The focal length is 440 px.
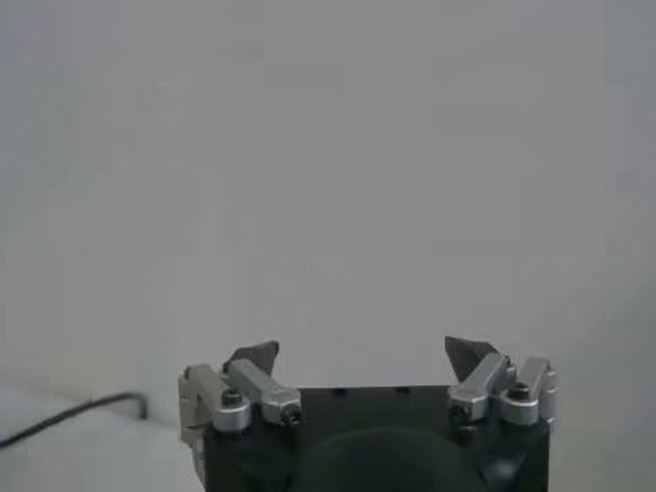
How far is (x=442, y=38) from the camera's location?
14.00 inches

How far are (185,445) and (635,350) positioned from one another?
1.491ft

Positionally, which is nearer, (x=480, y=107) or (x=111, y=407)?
(x=480, y=107)

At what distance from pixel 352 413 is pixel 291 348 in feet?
0.985

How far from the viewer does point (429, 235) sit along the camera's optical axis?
39.1 centimetres

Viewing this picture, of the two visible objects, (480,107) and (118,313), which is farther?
(118,313)

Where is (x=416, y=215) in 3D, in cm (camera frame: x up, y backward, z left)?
(2.7, -39.0, -7.9)

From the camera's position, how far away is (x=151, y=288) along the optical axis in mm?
466

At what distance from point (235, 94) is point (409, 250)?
0.692ft

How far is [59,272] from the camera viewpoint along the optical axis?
0.487 m

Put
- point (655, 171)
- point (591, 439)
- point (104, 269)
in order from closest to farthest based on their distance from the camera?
1. point (655, 171)
2. point (591, 439)
3. point (104, 269)

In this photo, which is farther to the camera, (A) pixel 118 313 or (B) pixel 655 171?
(A) pixel 118 313

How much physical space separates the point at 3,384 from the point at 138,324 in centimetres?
20.8

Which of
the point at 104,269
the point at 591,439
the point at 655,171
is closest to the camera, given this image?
the point at 655,171

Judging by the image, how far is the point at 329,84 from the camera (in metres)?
0.384

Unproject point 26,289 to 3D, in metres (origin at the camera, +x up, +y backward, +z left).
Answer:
(-0.048, -0.502, 0.334)

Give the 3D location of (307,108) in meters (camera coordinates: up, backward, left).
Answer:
(0.121, -0.392, 0.017)

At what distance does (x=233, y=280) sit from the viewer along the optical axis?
443mm

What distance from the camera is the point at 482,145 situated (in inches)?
14.39

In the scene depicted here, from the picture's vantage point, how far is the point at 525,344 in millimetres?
390

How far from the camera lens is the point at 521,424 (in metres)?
0.143

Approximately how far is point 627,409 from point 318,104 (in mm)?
390

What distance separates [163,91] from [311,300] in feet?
0.782
